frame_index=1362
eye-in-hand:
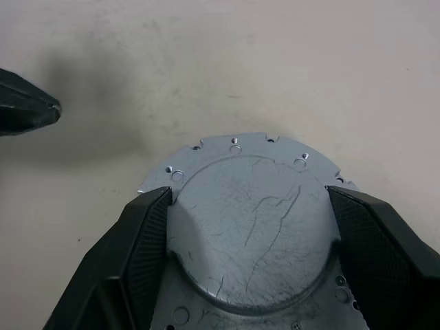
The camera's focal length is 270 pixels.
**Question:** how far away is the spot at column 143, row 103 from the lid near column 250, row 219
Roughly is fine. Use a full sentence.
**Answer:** From the lid near column 250, row 219 to the spot at column 143, row 103 it is 0.11 metres.

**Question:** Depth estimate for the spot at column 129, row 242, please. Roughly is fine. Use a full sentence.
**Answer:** In this image, the depth of the spot at column 129, row 242 is roughly 0.06 metres.

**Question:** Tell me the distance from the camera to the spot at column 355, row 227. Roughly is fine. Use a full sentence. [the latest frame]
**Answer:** The estimated depth of the spot at column 355, row 227 from the camera is 0.08 metres.

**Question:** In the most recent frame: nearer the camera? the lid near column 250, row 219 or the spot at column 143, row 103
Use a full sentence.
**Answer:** Measured from the camera, the closer of the lid near column 250, row 219 and the spot at column 143, row 103 is the lid near column 250, row 219.

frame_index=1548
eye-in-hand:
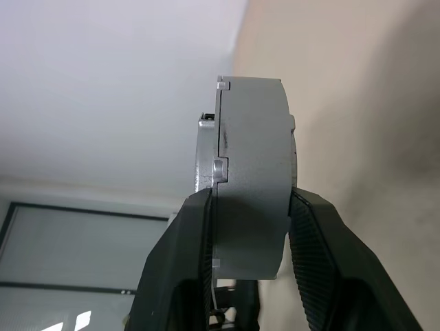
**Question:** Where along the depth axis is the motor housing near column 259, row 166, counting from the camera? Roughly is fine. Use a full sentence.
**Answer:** The estimated depth of the motor housing near column 259, row 166 from the camera is 0.09 metres.

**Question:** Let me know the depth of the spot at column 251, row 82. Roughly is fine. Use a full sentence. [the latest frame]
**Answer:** The camera sees the spot at column 251, row 82 at a depth of 0.11 metres.

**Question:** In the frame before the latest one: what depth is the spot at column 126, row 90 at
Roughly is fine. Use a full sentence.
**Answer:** Along the camera's viewing axis, the spot at column 126, row 90 is 0.17 metres out.

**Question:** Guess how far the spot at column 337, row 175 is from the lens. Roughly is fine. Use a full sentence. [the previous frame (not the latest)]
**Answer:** The spot at column 337, row 175 sits 0.11 metres from the camera.

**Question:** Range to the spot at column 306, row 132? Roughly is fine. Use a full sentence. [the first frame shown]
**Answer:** Seen from the camera, the spot at column 306, row 132 lies at a depth of 0.16 metres.

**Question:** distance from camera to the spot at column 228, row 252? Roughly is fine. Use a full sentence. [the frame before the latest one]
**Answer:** The spot at column 228, row 252 sits 0.08 metres from the camera.

